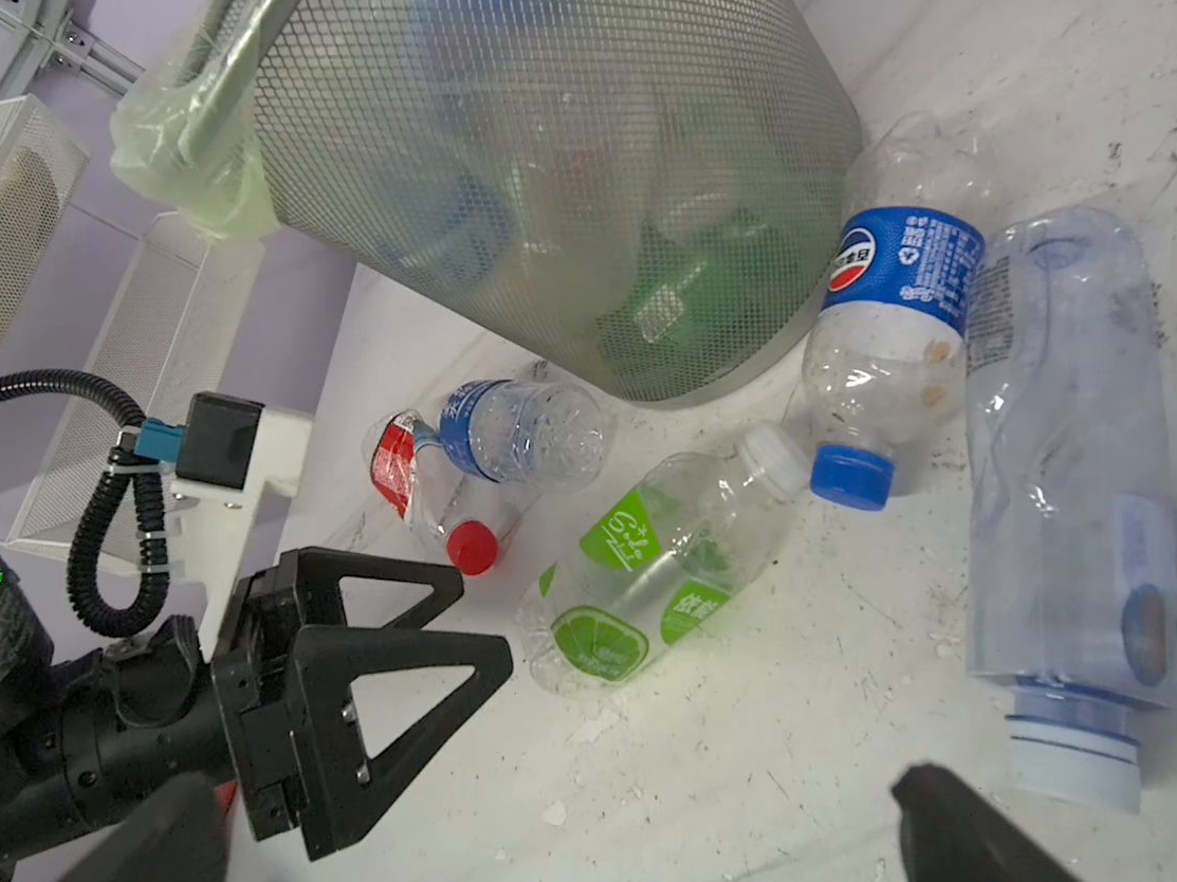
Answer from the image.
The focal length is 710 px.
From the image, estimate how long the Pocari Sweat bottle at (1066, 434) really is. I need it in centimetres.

around 17.9 centimetres

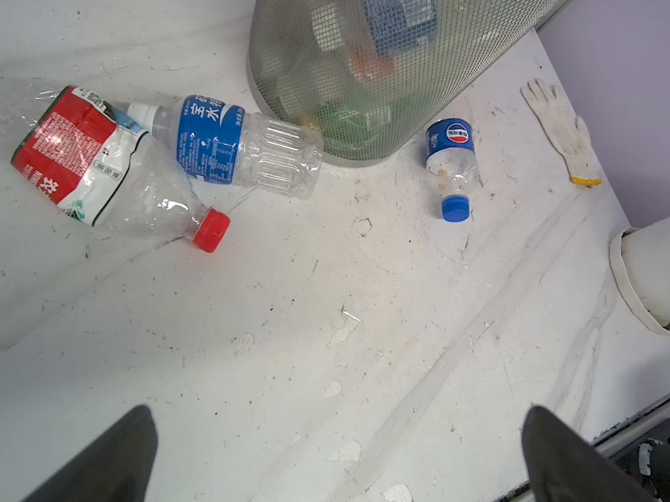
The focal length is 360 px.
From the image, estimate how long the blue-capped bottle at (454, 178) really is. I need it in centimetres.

around 11.7 centimetres

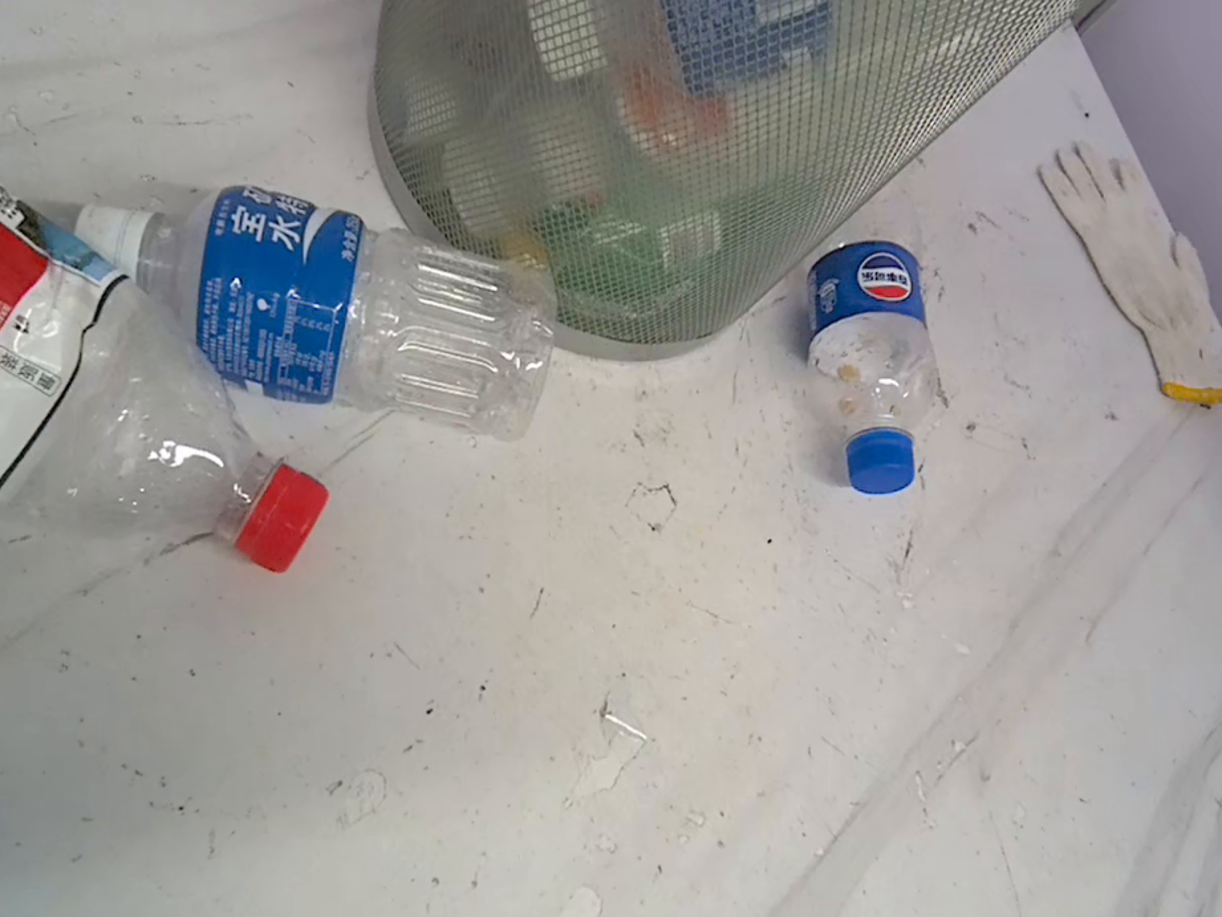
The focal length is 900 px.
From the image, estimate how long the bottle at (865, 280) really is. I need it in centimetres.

around 11.8 centimetres

